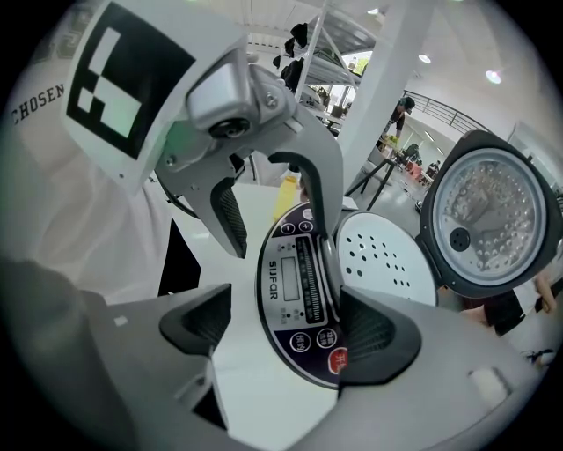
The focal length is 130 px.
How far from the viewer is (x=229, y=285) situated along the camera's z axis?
7.2 centimetres

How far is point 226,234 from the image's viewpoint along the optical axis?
12.6 cm

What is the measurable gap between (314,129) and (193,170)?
0.10 m

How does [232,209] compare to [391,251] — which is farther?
[391,251]

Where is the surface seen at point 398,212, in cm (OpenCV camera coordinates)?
(179.4, -15.0, 173.6)

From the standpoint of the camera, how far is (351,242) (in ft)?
0.76

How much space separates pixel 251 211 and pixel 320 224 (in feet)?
1.12

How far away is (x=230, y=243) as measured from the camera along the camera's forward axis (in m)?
0.13

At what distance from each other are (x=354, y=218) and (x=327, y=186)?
15.2 centimetres

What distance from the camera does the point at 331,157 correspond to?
95 millimetres

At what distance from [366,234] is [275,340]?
0.26 metres

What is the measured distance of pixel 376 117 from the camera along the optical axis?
2.311 feet

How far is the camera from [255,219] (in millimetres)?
413

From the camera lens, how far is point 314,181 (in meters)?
0.10

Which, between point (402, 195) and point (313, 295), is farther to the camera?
point (402, 195)

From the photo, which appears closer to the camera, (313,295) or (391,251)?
(313,295)

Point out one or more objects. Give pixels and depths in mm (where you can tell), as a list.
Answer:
- raised lid (488, 216)
- panel (303, 286): 106 mm

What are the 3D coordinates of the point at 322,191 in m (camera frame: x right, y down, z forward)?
(0.031, -0.026, 0.107)
